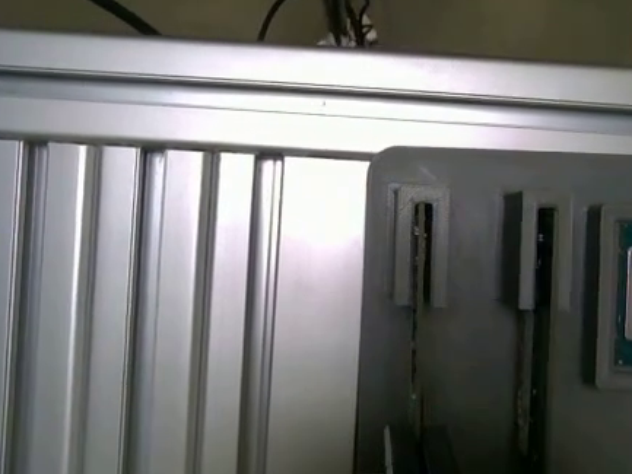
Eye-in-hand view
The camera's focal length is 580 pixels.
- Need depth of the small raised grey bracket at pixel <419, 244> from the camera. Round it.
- 17 cm
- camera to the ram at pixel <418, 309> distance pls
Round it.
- 18 cm
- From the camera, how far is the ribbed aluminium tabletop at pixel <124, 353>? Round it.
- 20 cm
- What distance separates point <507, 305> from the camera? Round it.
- 18 cm
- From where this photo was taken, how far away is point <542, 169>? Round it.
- 18 cm
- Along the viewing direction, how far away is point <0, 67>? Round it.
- 20 cm
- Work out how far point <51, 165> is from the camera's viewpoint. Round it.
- 20 cm
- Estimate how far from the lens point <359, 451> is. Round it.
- 19 cm
